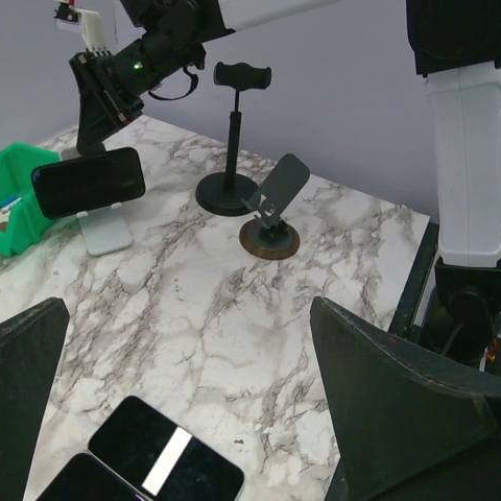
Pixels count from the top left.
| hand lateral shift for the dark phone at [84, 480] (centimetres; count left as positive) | 10.6 |
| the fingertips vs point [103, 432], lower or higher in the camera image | higher |
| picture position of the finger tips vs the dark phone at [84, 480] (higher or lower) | higher |
